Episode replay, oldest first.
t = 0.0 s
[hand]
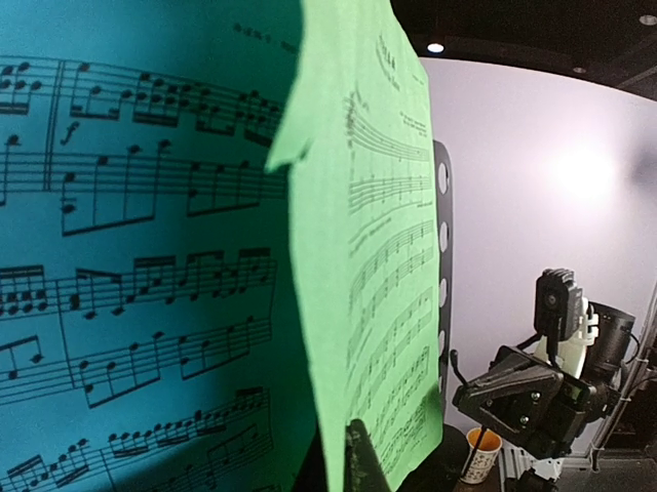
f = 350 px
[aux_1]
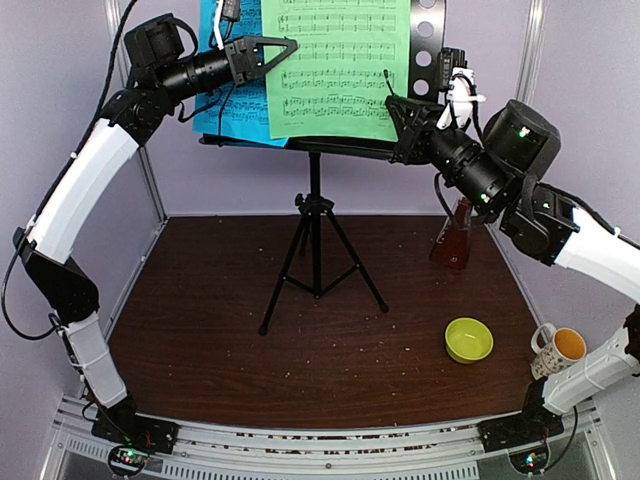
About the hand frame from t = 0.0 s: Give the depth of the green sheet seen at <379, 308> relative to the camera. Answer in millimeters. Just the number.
143
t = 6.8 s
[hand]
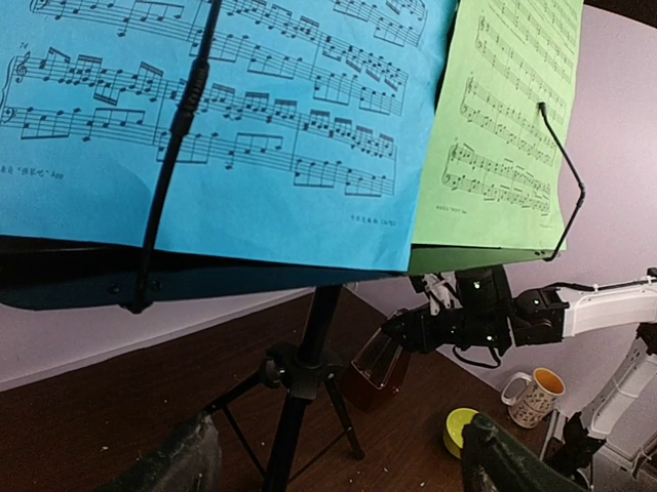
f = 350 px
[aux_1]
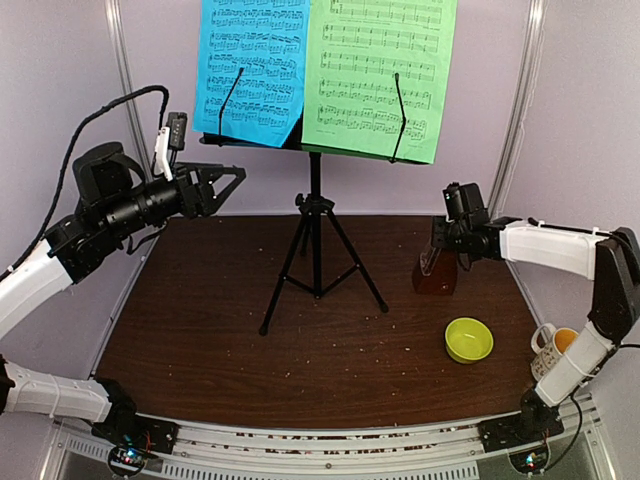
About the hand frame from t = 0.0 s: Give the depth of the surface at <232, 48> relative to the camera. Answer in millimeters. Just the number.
68
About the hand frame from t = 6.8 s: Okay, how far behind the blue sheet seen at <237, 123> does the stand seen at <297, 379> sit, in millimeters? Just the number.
150
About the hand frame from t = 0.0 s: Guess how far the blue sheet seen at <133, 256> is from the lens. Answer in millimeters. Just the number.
62
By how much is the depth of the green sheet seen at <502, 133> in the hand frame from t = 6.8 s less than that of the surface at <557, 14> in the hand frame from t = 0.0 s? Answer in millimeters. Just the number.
1842
